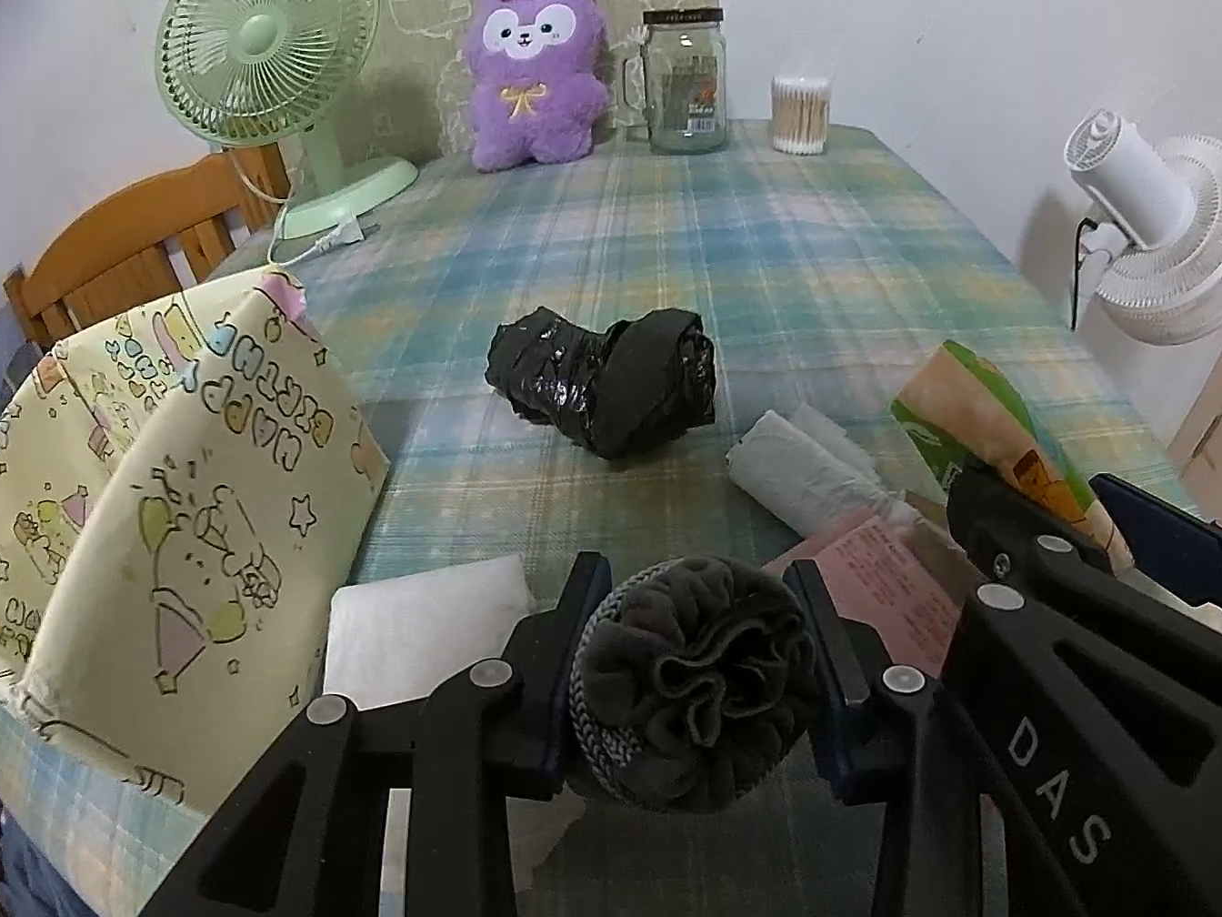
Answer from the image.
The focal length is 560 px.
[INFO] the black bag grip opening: 4.4 cm
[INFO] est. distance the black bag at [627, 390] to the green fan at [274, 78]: 44.0 cm
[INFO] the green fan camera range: 29.6 cm
